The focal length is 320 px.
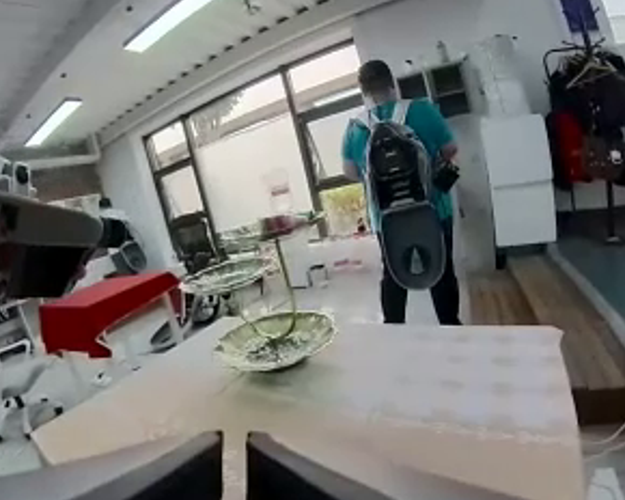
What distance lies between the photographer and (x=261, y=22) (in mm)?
3210

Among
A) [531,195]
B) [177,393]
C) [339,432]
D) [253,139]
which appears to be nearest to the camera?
[339,432]

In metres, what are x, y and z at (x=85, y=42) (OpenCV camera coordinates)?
(-1.696, -1.717, 1.968)

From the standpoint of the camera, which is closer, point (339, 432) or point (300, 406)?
point (339, 432)

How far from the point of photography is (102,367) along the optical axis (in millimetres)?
2304

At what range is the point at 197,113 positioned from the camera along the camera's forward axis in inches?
170.14

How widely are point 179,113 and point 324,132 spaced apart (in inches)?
85.39

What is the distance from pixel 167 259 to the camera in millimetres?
4699

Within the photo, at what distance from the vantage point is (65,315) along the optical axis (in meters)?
1.447

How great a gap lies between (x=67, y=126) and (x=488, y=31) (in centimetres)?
519.4

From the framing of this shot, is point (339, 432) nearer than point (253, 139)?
Yes

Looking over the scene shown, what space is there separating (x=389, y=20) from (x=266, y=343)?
3460mm

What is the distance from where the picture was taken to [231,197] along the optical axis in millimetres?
4371

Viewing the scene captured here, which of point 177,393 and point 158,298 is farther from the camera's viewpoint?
point 158,298

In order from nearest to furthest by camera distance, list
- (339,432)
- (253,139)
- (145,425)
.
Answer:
(339,432) < (145,425) < (253,139)

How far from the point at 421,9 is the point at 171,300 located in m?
3.393

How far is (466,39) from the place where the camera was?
272.9 cm

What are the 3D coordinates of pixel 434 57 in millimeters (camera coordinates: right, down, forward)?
(1125, -1698, 2721)

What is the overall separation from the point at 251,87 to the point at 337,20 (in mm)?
1383

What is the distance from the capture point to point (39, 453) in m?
0.388

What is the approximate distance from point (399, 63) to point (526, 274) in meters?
2.173

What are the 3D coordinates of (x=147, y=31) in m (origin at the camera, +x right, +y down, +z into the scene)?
(-1.135, -1.665, 1.994)

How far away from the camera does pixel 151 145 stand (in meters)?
4.683
